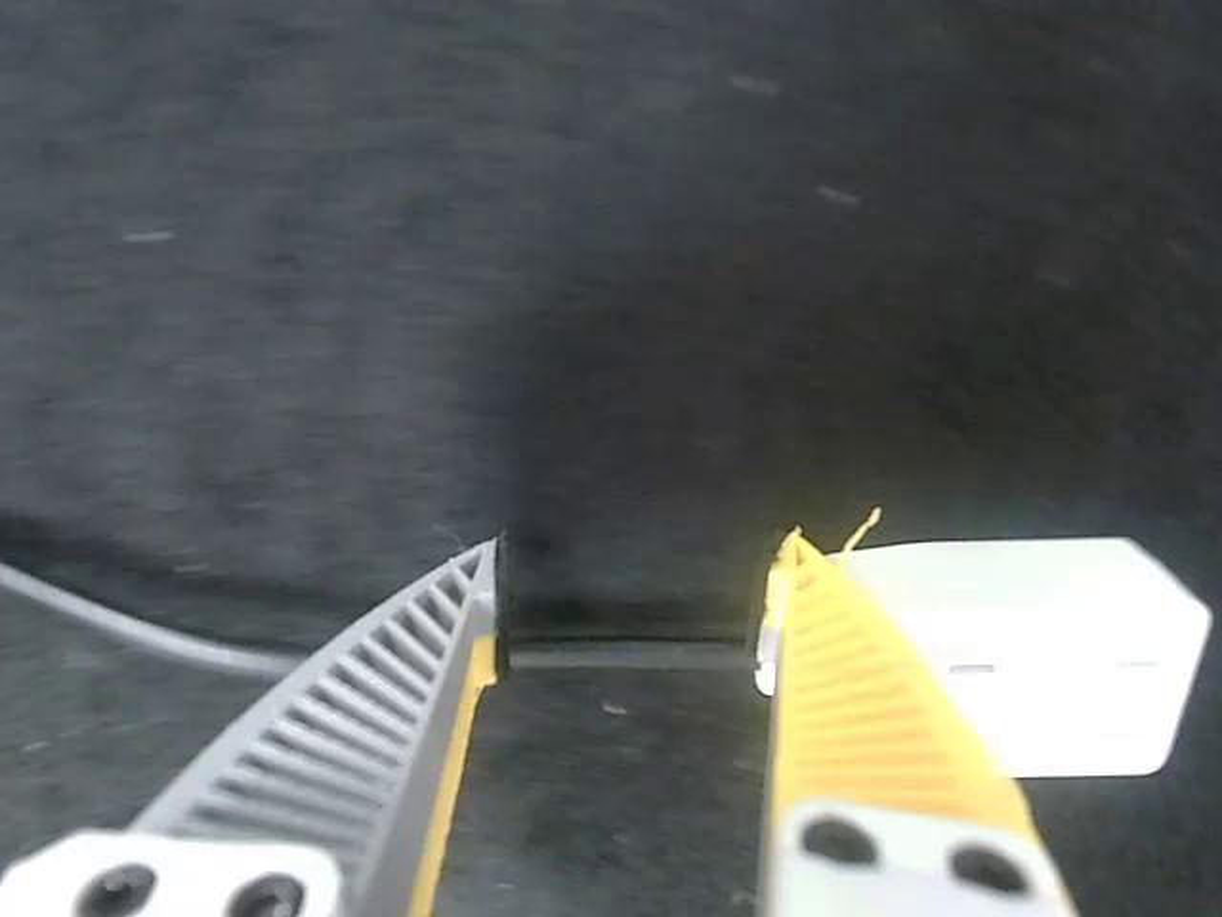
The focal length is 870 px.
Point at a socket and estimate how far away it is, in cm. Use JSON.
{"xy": [1032, 652], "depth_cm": 11.0}
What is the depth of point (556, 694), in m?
0.136
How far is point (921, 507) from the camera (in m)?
0.125
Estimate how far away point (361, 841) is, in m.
0.077
